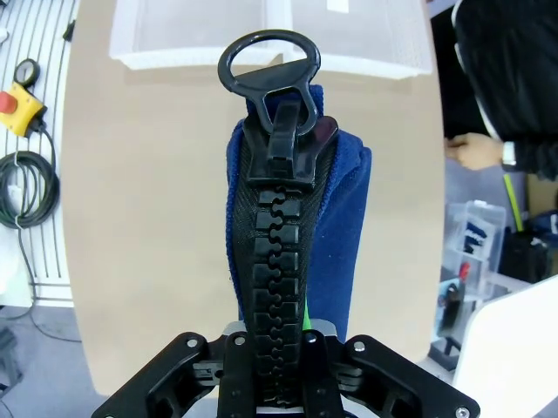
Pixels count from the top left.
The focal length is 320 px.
How far from the camera would you say point (151,286) is? (in cm) Roughly is fine. Tell me briefly.
=> It's about 41 cm away.
Distance of point (22,296) relative to point (151,286)? (in cm) Roughly is fine. Tell me briefly.
=> Looks like 34 cm.
does point (411,394) sit closer to the lens than point (22,296) does
Answer yes or no.
=> yes
